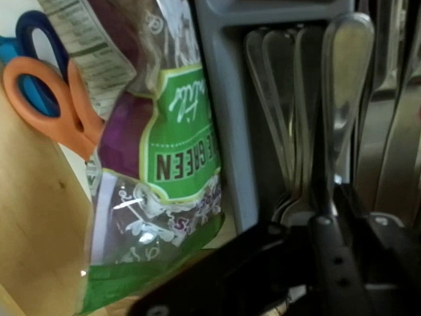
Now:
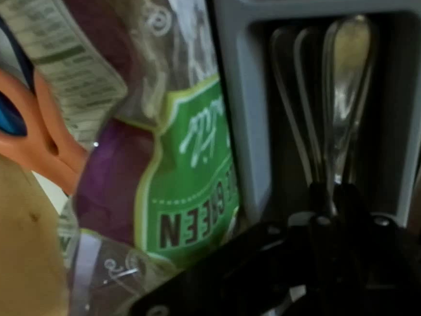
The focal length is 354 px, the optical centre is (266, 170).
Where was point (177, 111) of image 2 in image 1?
[167, 82]
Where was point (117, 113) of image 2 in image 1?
[129, 88]
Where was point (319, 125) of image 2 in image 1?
[283, 106]
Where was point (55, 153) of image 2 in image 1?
[81, 130]
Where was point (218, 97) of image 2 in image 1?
[201, 80]
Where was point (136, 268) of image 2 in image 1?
[141, 198]
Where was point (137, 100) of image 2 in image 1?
[142, 78]
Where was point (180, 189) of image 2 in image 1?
[169, 137]
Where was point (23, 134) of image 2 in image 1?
[57, 115]
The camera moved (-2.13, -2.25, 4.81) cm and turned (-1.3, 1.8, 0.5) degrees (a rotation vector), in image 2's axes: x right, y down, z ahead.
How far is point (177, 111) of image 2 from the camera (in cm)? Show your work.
Same point in image 1: (167, 82)
Lens distortion: small
With the camera's turn undone = (167, 82) rotated by (1.3, -1.8, -0.5) degrees = (153, 73)
Parallax in y = 73 - 111 = -38 px
Pixels from centre = 73 - 170 = -97 px
Depth = (focal length · move down - pixels from centre · move ahead) / parallax = (354 · (-2.25) - (-97) · 4.81) / (-38) = (-796.5 - (-466.57)) / (-38) = -329.93 / (-38) = 8.7 cm
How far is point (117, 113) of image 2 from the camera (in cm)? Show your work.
Same point in image 1: (129, 88)
Lens distortion: small
With the camera's turn undone = (129, 88) rotated by (1.3, -1.8, -0.5) degrees = (114, 80)
Parallax in y = 80 - 113 = -33 px
Pixels from centre = 80 - 170 = -90 px
Depth = (focal length · move down - pixels from centre · move ahead) / parallax = (354 · (-2.25) - (-90) · 4.81) / (-33) = (-796.5 - (-432.9)) / (-33) = -363.6 / (-33) = 11.0 cm
